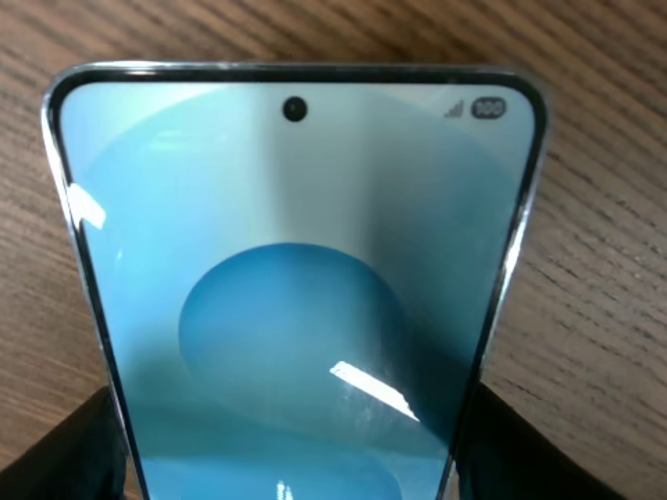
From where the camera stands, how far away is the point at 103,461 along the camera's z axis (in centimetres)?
7.3

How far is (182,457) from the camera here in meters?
0.085

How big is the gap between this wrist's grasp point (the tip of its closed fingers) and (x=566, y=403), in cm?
6.1

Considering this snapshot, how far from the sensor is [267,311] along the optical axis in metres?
0.072

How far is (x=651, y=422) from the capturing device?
108 millimetres

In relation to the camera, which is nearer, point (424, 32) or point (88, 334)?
point (424, 32)

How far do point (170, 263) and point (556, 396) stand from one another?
8.6cm

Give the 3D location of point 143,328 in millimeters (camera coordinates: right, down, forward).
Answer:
(-32, 13, 72)

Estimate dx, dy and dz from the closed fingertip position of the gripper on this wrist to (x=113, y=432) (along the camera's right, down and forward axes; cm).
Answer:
(-3.0, -0.1, -1.7)

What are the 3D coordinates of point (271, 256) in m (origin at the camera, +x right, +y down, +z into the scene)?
(-0.010, 0.001, 0.068)

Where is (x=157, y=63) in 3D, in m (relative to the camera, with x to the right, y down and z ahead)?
(-0.025, -0.027, 0.063)

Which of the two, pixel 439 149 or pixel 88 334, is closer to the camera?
pixel 439 149

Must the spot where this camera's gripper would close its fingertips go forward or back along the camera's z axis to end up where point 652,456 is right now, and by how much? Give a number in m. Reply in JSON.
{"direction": "forward", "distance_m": 0.018}

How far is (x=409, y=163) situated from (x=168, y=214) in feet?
0.115

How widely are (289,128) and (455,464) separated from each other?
0.237 ft

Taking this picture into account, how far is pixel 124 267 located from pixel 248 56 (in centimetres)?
3.7

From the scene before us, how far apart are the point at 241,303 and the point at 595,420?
0.087m

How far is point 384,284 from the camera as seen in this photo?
2.83 inches

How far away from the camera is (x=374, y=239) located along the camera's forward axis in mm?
68

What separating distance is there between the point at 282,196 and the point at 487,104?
0.098ft

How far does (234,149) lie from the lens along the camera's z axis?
0.061 metres

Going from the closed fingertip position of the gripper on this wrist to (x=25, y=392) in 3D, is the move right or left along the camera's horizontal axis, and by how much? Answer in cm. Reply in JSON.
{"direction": "left", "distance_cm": 5.8}

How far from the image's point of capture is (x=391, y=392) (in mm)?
81

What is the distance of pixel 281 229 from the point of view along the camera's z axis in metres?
0.066
